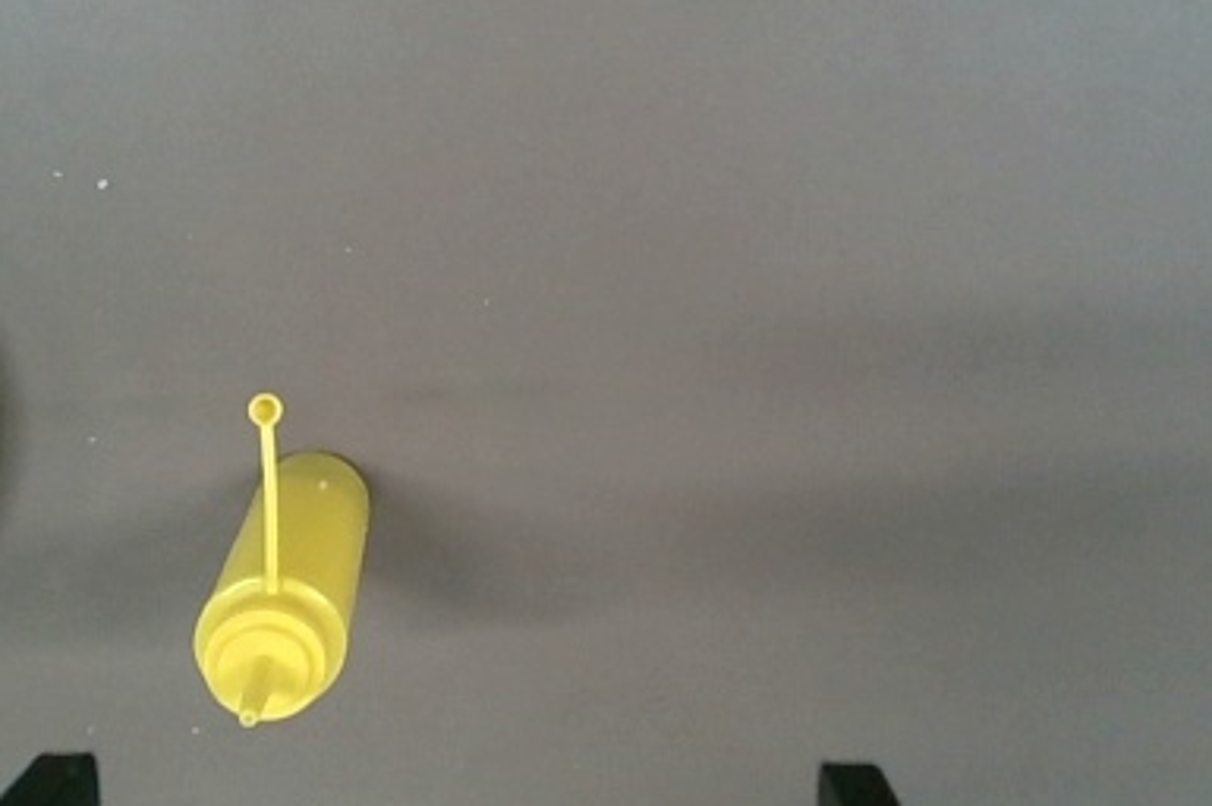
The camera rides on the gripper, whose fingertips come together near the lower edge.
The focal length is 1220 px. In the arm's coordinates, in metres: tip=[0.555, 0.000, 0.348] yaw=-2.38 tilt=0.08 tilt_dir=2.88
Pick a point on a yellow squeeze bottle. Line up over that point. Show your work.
Yellow squeeze bottle: at (281, 606)
Where the gripper would land: (483, 337)
Offset right in the picture ≈ -0.063 m
Offset up in the picture ≈ -0.057 m
Picture right, in the arm's axes = (cos(yaw), sin(yaw)) = (cos(-2.38), sin(-2.38)) = (-0.724, -0.690)
Picture up, in the arm's axes = (-sin(yaw), cos(yaw)) = (0.690, -0.724)
Move = offset right × picture right + offset up × picture up = -0.063 × (-0.724, -0.690) + (-0.057) × (0.690, -0.724) = (0.006, 0.085) m
Goal = tip + move = (0.555, 0.000) + (0.006, 0.085) = (0.561, 0.085) m
Distance to move = √(0.006² + 0.085²) = 0.085 m
Lined up before moving (within 0.02 m)? 0.085 ≥ 0.02, so no
